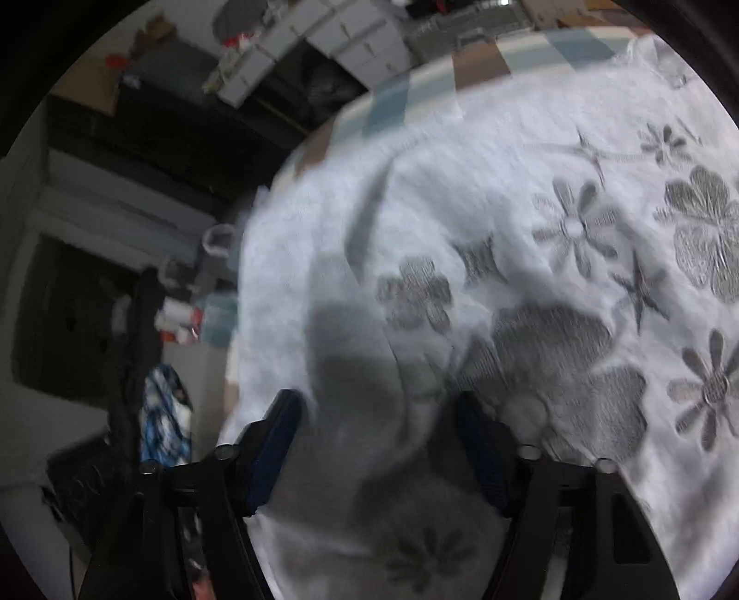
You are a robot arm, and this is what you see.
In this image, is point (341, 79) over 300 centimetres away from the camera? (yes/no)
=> No.
